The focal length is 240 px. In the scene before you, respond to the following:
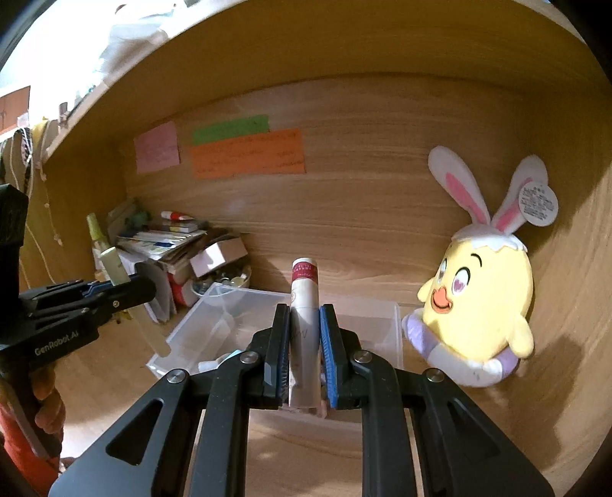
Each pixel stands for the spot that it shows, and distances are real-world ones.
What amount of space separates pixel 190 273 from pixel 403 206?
14.16 inches

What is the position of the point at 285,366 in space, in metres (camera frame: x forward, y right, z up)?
(0.079, -0.006, -0.041)

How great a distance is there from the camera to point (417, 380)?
0.066 m

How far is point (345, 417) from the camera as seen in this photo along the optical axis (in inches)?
8.43

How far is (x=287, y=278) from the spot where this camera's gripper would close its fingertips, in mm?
287

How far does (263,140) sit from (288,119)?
0.049 meters

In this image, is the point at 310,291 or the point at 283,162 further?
the point at 283,162

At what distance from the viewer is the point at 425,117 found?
227 millimetres

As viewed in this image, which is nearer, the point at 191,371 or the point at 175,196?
the point at 191,371

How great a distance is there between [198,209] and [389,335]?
384 mm

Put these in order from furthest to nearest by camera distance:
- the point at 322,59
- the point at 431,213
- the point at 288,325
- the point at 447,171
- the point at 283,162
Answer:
the point at 283,162 → the point at 431,213 → the point at 447,171 → the point at 322,59 → the point at 288,325

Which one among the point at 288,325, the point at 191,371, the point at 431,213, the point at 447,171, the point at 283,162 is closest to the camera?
the point at 288,325

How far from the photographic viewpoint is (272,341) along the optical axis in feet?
0.288

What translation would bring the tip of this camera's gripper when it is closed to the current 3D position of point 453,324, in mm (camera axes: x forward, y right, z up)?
(67, 152, -35)

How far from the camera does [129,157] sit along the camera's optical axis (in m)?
0.404

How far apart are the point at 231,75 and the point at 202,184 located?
215mm

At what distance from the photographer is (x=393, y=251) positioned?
0.331 metres

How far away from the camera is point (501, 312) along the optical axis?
0.519ft

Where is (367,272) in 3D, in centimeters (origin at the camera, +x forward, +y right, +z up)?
(36.2, 10.3, -2.9)

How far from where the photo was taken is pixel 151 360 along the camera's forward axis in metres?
0.204

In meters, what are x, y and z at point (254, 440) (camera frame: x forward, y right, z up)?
(0.194, -0.052, -0.203)

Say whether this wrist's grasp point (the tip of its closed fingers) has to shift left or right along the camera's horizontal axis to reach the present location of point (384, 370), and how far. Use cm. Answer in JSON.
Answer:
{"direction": "right", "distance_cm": 2.7}

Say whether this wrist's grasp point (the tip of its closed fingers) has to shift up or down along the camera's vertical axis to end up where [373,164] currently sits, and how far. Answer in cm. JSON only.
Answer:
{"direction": "up", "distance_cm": 15.3}

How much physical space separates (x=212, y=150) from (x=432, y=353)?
41.4cm

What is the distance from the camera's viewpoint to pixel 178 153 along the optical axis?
364 mm

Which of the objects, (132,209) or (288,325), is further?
(132,209)

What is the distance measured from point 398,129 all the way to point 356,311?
23.8 cm
